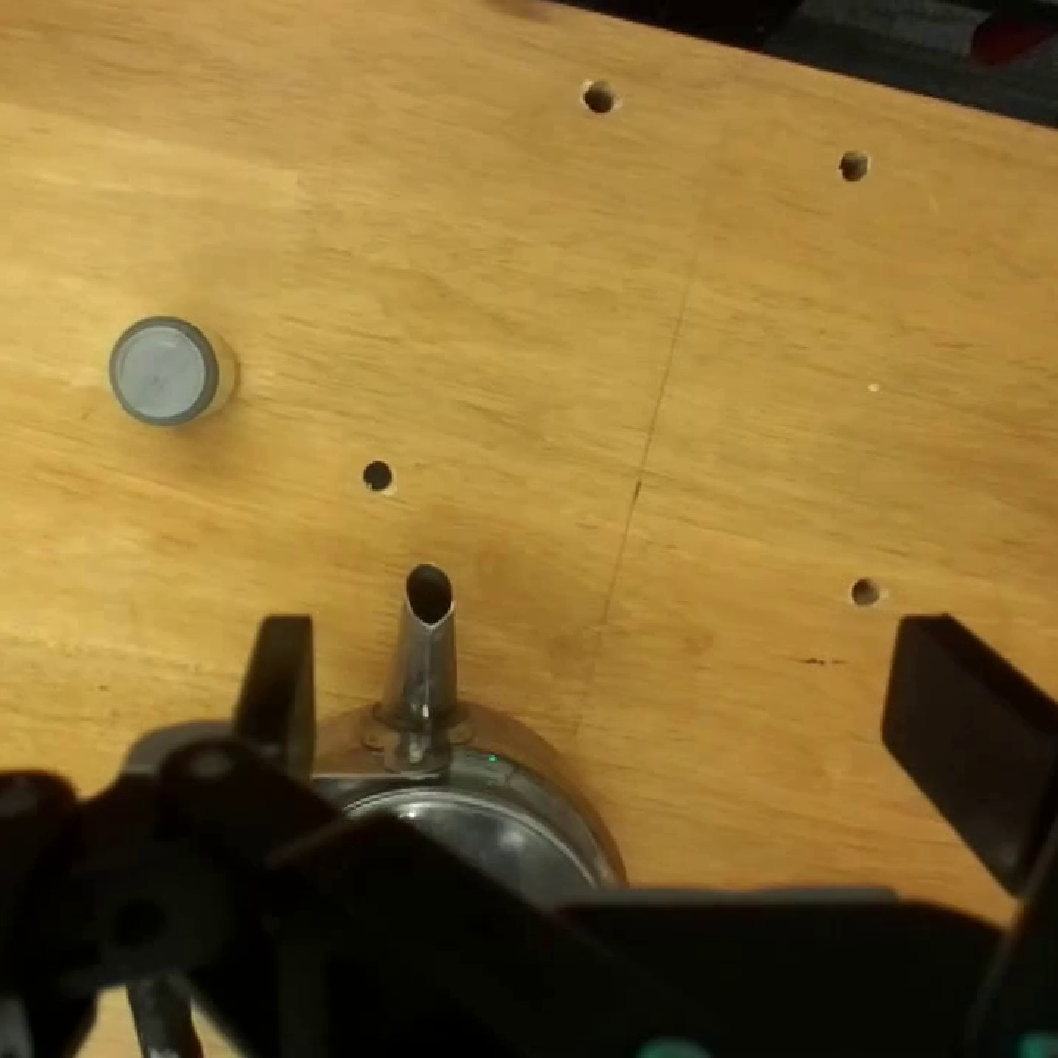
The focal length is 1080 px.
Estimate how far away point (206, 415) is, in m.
0.312
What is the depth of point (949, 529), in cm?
34.4
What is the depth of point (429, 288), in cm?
33.3
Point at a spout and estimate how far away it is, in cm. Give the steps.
Pixel: (416, 710)
Edges: (405, 771), (451, 583)
Span in the image = √((451 - 405)² + (771 - 583)²) = 194 px
True span ≈ 5.0 cm
Distance = focal length × true span / span in the image = 1080 × 5.0 / 194 = 27.8 cm
